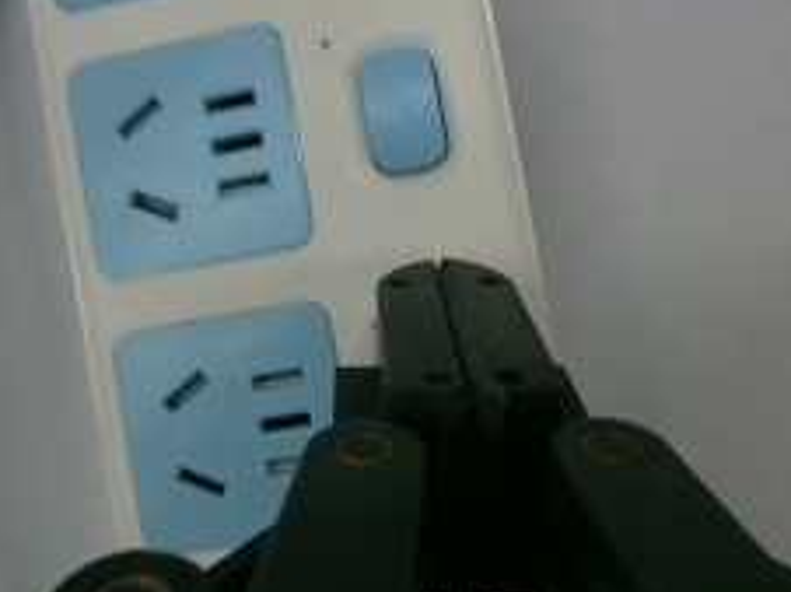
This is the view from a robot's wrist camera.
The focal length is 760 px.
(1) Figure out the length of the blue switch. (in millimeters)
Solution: 18 millimetres.
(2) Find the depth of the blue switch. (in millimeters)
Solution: 110 millimetres.
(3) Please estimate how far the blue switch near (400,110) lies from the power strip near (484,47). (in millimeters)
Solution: 15 millimetres.
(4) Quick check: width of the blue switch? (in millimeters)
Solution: 12 millimetres.
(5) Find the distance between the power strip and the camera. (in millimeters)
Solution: 111 millimetres.
